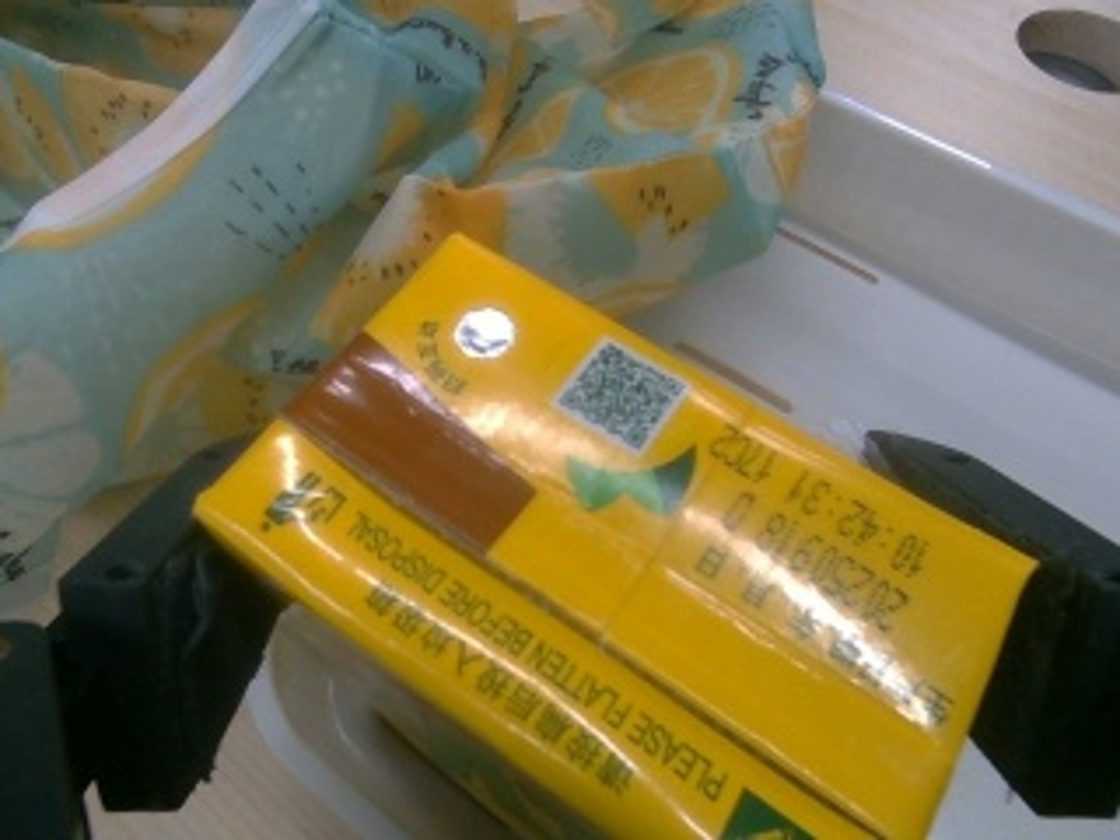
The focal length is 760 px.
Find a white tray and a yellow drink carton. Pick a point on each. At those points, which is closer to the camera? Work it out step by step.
White tray: at (985, 278), depth ≈ 20.9 cm
Yellow drink carton: at (617, 526), depth ≈ 6.8 cm
Depths: 6.8 < 20.9
Closer to the camera: yellow drink carton
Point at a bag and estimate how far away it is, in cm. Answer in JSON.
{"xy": [110, 264], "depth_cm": 10.9}
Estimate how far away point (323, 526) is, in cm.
6.9
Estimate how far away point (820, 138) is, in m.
0.211
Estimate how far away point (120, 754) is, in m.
0.068
